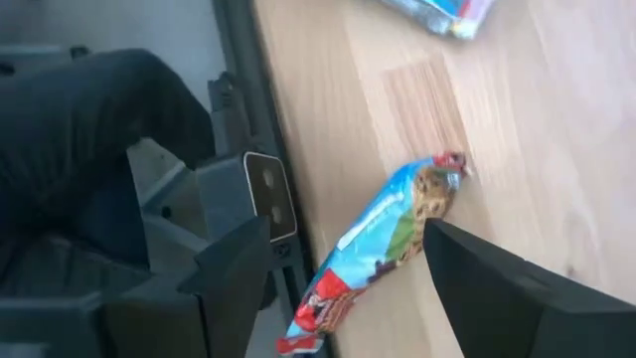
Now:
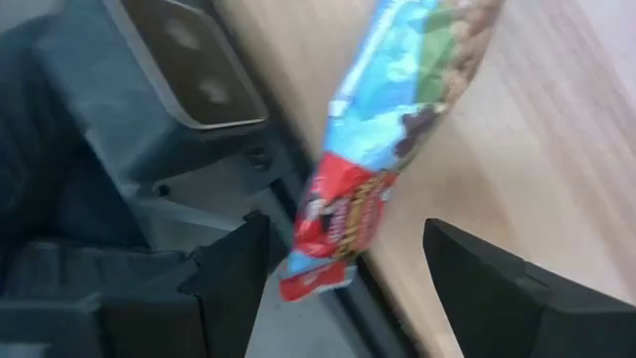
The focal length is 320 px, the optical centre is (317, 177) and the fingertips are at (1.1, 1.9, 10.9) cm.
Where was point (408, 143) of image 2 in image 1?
[375, 277]
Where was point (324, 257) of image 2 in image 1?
[309, 331]
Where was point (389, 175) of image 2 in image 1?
[359, 291]
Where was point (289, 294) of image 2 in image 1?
[281, 349]
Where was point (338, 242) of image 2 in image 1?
[320, 324]
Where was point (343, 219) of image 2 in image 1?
[327, 311]
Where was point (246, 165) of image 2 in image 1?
[273, 251]
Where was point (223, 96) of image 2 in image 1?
[278, 217]
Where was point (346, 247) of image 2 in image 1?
[322, 327]
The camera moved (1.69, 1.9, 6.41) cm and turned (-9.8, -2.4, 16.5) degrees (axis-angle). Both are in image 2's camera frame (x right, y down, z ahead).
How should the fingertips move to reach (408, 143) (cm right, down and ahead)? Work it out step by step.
Same point in image 1: (375, 277)
Lens distortion: small
Without the rotation = (375, 277) rotated by (9.8, 2.4, -16.5) degrees = (404, 199)
Parallax in y = 199 - 143 = 56 px
Pixels from centre = 199 - 177 = 22 px
Depth = (focal length * move down - pixels from centre * move ahead) / parallax = (320 * 1.9 - 22 * 6.41) / 56 = (608 - 141.02) / 56 = 466.98 / 56 = 8.3 cm
Right of the camera = (x - centre x) * depth / focal length = (408 - 317) * 8.3 / 320 = 2.4 cm
Down from the camera = (y - centre y) * depth / focal length = (143 - 177) * 8.3 / 320 = -0.9 cm
Offset = (right, down, depth) - fingertips = (2.4, -0.9, 8.3) - (1.1, 1.9, 10.9) = (1.3, -2.8, -2.6) cm
Between the fingers? no
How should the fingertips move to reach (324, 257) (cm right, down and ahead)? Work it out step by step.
Same point in image 1: (309, 331)
Lens distortion: small
Without the rotation = (309, 331) rotated by (9.8, 2.4, -16.5) degrees = (356, 264)
Parallax in x = 356 - 324 = 32 px
Pixels from centre = 356 - 317 = 39 px
Depth = (focal length * move right - pixels from centre * move ahead) / parallax = (320 * 1.69 - 39 * 6.41) / 32 = (540.8 - 249.99) / 32 = 290.81 / 32 = 9.1 cm
Right of the camera = (x - centre x) * depth / focal length = (324 - 317) * 9.1 / 320 = 0.2 cm
Down from the camera = (y - centre y) * depth / focal length = (257 - 177) * 9.1 / 320 = 2.3 cm
Offset = (right, down, depth) - fingertips = (0.2, 2.3, 9.1) - (1.1, 1.9, 10.9) = (-0.9, 0.4, -1.8) cm
Between the fingers? yes
